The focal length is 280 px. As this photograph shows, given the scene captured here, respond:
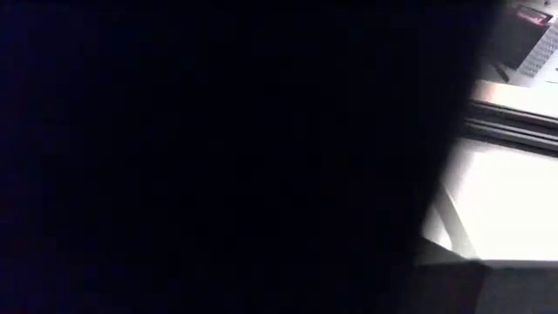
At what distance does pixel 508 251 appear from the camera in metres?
0.24

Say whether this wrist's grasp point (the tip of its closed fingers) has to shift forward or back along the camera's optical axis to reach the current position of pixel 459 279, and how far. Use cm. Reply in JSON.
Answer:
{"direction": "back", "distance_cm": 7.0}

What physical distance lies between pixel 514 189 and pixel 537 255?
3.25 inches

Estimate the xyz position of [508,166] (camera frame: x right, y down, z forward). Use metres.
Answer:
(0.267, 0.009, 0.329)

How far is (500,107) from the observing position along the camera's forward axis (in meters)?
0.42

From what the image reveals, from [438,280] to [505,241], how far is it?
0.27m

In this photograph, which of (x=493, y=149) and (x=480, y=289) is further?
(x=493, y=149)

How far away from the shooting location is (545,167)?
333 millimetres

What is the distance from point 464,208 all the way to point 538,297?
0.919 ft

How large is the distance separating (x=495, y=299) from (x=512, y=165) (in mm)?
381

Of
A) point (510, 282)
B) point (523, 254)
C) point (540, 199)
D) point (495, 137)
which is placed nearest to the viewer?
point (510, 282)

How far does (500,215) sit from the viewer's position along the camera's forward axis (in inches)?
10.55

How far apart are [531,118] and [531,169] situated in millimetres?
121

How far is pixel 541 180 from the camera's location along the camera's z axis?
31.3 centimetres

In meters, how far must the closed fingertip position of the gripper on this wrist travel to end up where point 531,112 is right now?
0.47

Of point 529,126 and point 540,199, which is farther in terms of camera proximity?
point 529,126

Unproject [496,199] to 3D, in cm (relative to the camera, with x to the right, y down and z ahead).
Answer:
(21.9, 4.1, 28.5)

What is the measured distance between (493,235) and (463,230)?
0.03 m

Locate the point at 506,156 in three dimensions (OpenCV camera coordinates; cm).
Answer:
(27.5, -0.2, 34.3)

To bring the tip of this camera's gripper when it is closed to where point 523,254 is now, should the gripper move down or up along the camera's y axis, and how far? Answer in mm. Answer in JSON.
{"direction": "down", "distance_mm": 62}

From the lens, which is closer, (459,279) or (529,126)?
(459,279)

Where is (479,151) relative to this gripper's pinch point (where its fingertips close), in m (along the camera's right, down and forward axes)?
(0.236, -0.027, 0.239)

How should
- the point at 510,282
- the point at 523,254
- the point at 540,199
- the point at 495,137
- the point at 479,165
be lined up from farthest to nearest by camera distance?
the point at 495,137 → the point at 479,165 → the point at 540,199 → the point at 523,254 → the point at 510,282

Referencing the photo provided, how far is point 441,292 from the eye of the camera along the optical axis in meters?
0.05

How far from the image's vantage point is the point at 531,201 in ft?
0.94

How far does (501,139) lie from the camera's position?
1.227ft

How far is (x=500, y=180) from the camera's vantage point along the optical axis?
0.31m
